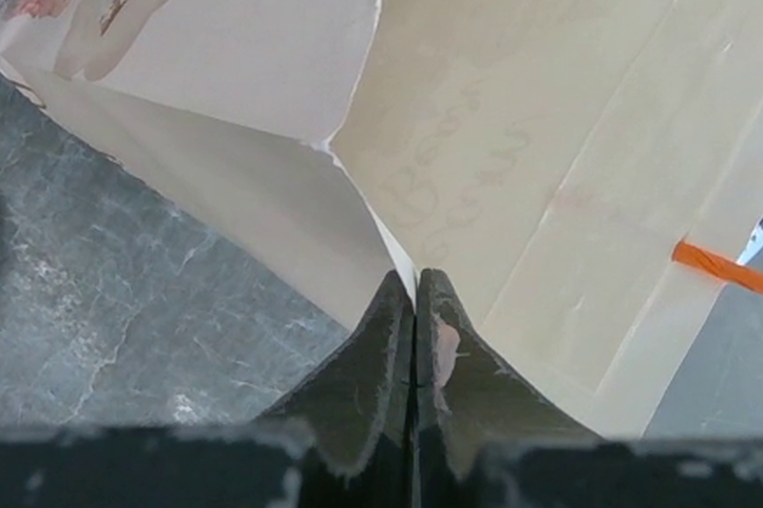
the cream paper bag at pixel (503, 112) offset from fingertips along pointing direction: 97 millimeters
the cream paper bag side relative to gripper (left/right): Right
